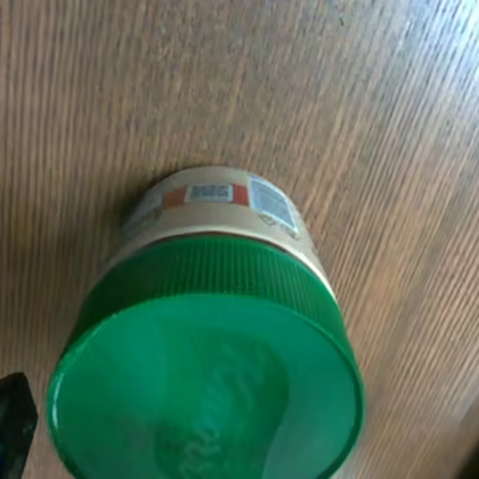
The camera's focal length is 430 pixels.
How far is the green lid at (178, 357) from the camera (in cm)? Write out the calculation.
Real span ≈ 5.5 cm
Endpoints: (63, 357), (353, 357)
Span in the image = 353 − 63 = 290 px
Depth = focal length × real span / span in the image = 430 × 5.5 / 290 = 8.2 cm
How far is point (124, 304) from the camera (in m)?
0.079
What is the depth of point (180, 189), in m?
0.125
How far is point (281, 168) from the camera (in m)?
0.153
